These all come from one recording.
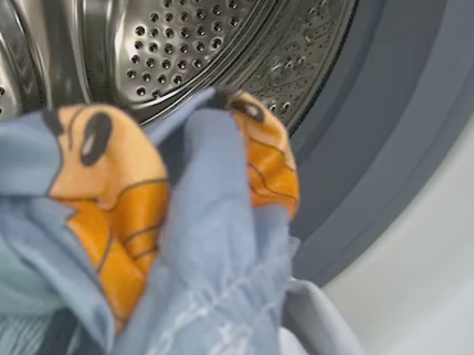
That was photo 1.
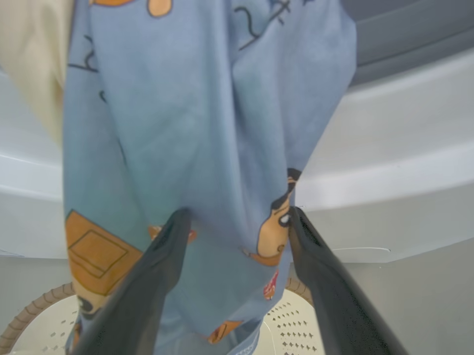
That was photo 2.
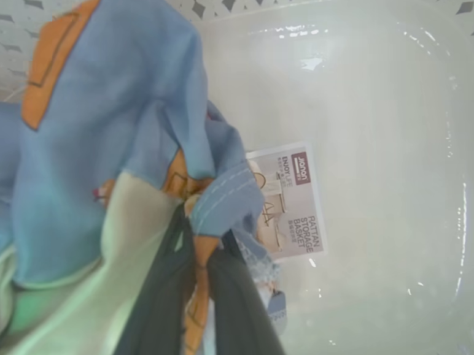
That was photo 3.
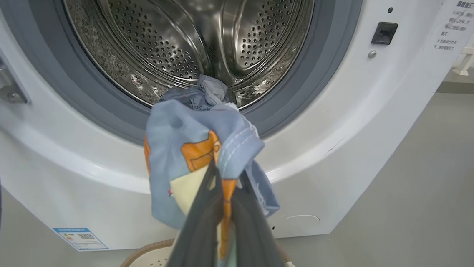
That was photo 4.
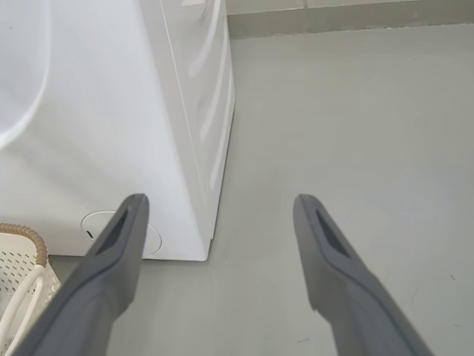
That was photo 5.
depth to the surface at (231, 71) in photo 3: 16 centimeters
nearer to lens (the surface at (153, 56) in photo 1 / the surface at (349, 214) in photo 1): the surface at (349, 214) in photo 1
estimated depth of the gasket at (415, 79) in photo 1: 20 centimeters
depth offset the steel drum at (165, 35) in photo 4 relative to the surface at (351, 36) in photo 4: 31 centimeters
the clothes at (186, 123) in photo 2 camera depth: 8 centimeters
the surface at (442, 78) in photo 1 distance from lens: 20 centimeters
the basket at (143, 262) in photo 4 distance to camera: 35 centimeters
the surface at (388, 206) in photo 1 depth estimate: 22 centimeters
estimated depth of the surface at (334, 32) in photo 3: 15 centimeters
